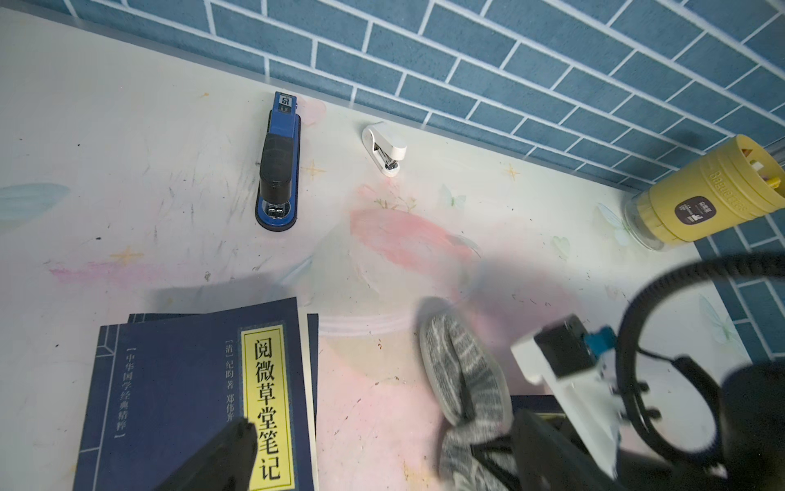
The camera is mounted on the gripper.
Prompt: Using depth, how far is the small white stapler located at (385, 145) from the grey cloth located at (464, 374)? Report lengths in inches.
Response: 10.2 inches

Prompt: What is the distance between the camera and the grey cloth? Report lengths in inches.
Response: 10.9 inches

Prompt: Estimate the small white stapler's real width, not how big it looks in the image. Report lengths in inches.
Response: 1.8 inches

